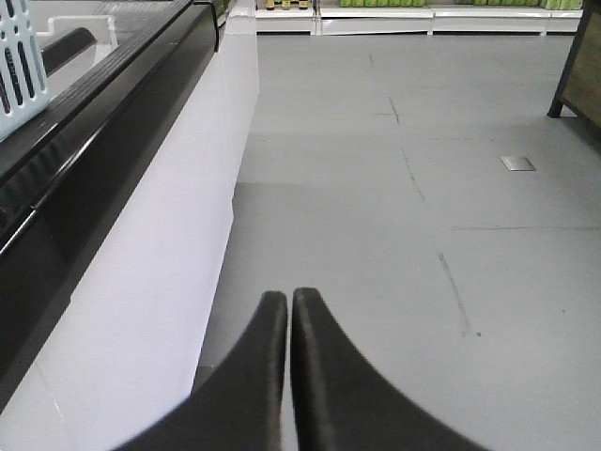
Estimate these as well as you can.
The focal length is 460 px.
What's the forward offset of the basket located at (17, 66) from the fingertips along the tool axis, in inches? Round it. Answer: 11 in forward.
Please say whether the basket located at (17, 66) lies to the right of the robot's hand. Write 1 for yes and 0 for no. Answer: 0
